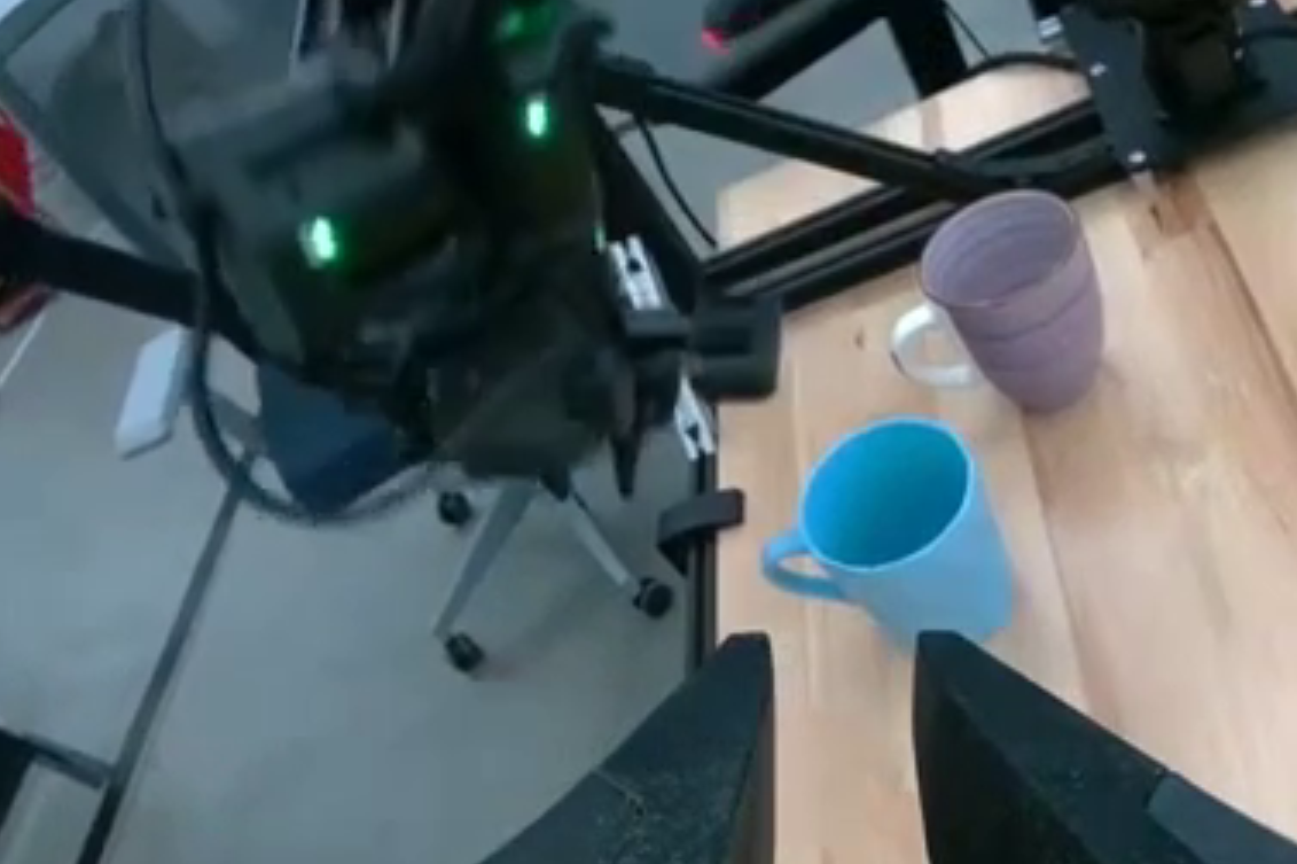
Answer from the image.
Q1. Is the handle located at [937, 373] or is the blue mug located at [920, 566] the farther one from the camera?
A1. The handle, it's more distant.

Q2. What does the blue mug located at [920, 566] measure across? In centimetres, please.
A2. Maybe 10.8 cm.

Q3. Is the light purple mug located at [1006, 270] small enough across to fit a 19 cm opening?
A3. Yes.

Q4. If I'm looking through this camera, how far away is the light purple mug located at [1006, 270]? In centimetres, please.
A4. It's about 59.7 cm away.

